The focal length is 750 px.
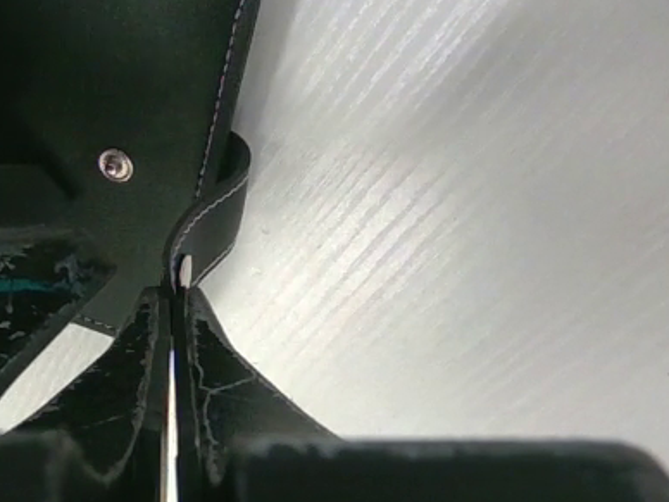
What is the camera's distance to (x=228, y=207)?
0.597ft

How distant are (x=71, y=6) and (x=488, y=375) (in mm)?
139

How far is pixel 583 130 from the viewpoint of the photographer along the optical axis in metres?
0.171

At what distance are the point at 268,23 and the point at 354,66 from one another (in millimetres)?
22

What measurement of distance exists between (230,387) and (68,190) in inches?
4.28

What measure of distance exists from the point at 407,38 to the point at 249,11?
3.5 centimetres

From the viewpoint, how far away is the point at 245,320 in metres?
0.210

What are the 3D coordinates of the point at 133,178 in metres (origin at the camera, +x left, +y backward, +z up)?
(0.049, -0.177, 0.018)

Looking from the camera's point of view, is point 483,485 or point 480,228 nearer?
point 483,485

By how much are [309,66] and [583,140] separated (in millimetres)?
61

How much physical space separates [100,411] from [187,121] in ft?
0.324

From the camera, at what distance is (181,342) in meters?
0.109

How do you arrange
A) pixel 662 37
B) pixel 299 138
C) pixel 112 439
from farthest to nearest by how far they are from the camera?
pixel 299 138 → pixel 662 37 → pixel 112 439

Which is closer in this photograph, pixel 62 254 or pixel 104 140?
pixel 62 254

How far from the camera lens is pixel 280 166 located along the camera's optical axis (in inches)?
7.28

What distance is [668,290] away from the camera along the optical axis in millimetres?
187

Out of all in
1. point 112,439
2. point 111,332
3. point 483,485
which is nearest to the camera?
point 483,485

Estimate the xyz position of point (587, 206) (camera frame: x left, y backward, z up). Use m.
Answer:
(-0.054, -0.179, 0.010)

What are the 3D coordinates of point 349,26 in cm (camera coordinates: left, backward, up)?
(-0.3, -16.6, 4.9)

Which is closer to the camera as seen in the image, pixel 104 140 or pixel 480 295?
pixel 104 140

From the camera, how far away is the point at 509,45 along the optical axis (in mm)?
164

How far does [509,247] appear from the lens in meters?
0.187

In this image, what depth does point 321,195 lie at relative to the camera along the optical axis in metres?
0.187
